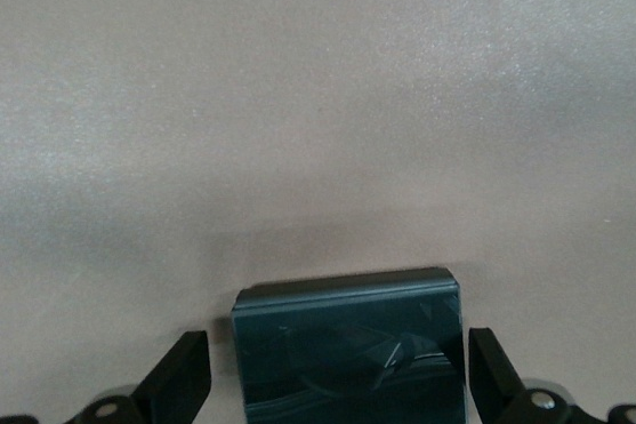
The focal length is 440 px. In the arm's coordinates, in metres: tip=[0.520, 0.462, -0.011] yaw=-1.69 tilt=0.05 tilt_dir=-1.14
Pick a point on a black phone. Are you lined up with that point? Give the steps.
Black phone: pixel (348, 352)
Going straight down, the gripper lands at: (339, 337)
Error right in the picture ≈ 0.003 m
Error up in the picture ≈ 0.009 m (as if seen from straight overhead; perspective puts the point's pixel below the landing spot)
Picture right, in the arm's axes = (cos(yaw), sin(yaw)) = (cos(-1.69), sin(-1.69)) = (-0.119, -0.993)
Picture up, in the arm's axes = (-sin(yaw), cos(yaw)) = (0.993, -0.119)
Move = error right × picture right + error up × picture up = 0.003 × (-0.119, -0.993) + 0.009 × (0.993, -0.119) = (0.009, -0.004) m
Target = tip + move = (0.520, 0.462) + (0.009, -0.004) = (0.529, 0.458) m
Length of the move = √(0.009² + (-0.004)²) = 0.010 m
Lined up (within 0.02 m)? 0.010 < 0.02, so yes
